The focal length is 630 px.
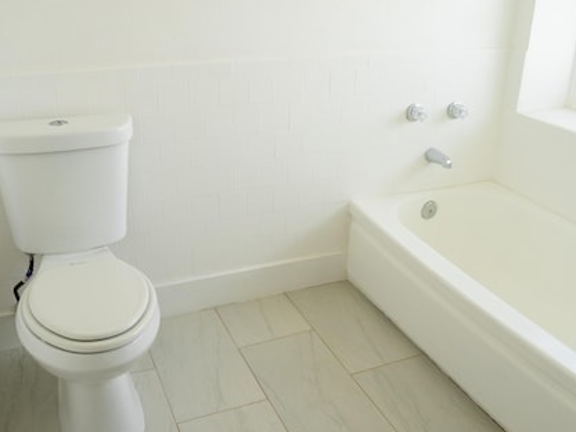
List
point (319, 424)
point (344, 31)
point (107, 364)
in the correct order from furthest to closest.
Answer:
point (344, 31) > point (319, 424) > point (107, 364)

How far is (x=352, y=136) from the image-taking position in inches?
101

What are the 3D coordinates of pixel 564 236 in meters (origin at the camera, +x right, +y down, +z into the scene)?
(1.09, 0.08, 2.46)

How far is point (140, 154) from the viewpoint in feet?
7.42

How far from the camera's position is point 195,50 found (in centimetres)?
222

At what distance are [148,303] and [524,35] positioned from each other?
189 centimetres

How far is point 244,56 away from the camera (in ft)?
7.51

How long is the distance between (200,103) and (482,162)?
1.36 metres

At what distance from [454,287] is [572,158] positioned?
840 millimetres

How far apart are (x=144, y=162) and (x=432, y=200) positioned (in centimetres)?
124

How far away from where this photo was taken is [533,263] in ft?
8.49

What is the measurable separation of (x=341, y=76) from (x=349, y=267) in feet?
2.77

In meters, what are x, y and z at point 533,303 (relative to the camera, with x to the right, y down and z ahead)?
(0.99, 0.36, 2.53)

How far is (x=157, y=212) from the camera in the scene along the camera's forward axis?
2.37 metres

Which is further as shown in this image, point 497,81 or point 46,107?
point 497,81

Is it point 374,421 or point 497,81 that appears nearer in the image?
point 374,421

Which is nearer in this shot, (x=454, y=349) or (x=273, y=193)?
(x=454, y=349)

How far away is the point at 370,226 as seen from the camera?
2555mm

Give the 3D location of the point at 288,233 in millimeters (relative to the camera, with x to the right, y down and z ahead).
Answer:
(3, 73, 2646)

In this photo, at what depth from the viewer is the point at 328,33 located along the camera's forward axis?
237 centimetres

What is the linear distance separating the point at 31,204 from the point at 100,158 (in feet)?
0.84

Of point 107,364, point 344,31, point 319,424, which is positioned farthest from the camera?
point 344,31

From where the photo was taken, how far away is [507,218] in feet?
8.89
